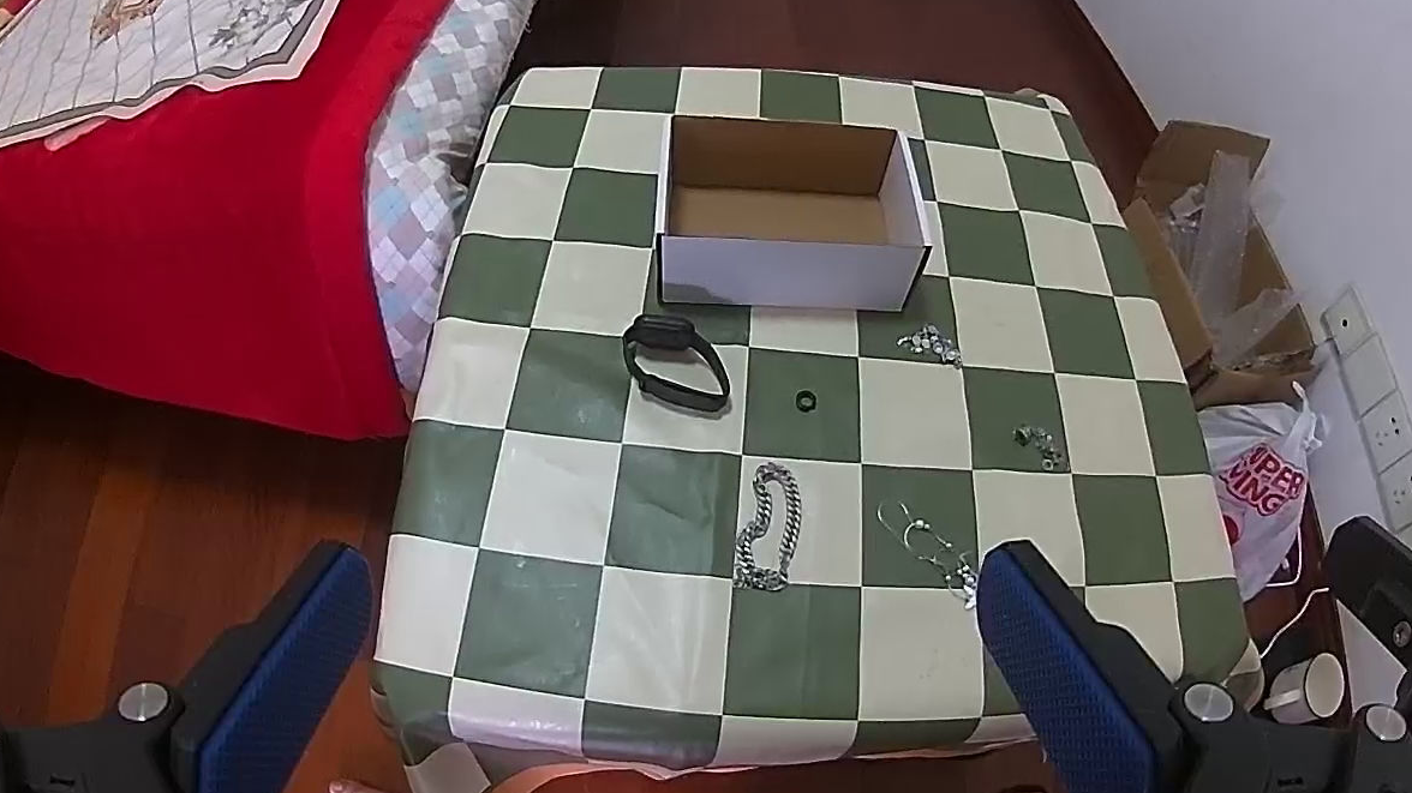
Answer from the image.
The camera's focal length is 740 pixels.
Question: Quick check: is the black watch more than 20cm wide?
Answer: No

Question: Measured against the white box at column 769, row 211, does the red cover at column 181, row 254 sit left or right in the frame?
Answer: Left

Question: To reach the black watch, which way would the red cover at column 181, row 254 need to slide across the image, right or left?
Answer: Right

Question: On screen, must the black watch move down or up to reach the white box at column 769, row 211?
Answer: Up

